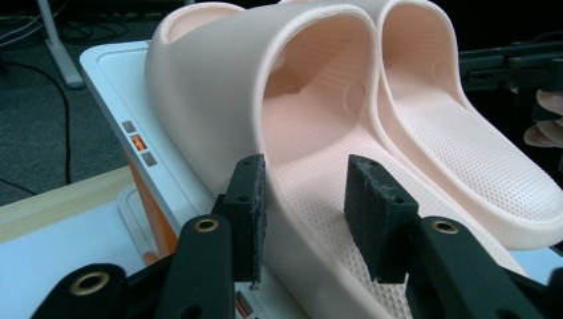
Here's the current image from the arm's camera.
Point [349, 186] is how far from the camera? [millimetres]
Maybe 98 millimetres.
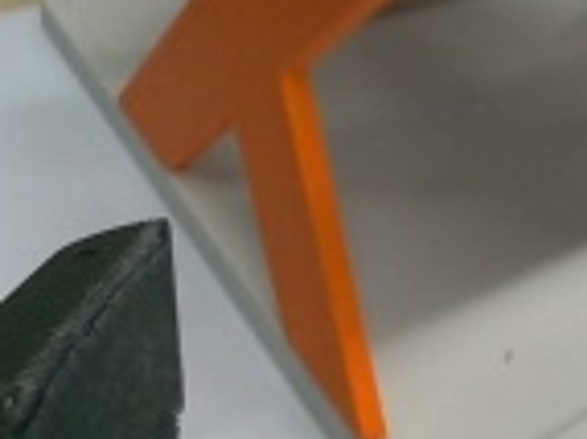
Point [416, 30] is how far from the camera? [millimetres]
Maybe 359 millimetres.
